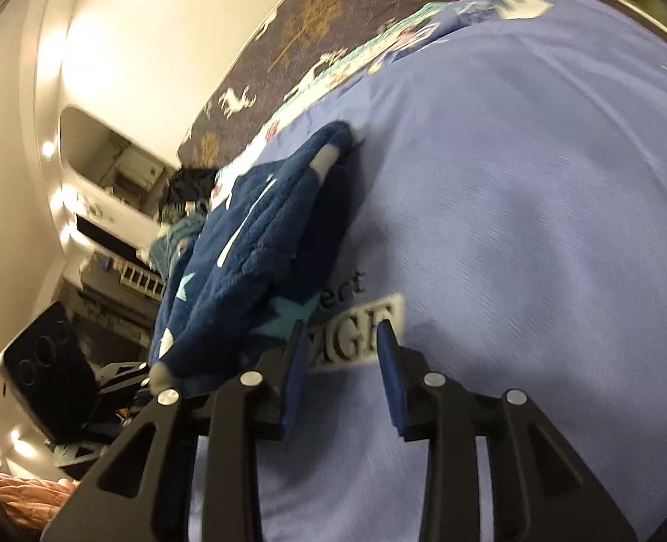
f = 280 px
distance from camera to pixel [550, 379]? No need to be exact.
roughly 3in
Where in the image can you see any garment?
[257, 240]
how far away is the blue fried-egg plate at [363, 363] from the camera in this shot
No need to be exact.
not in frame
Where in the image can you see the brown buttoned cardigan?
brown buttoned cardigan not found
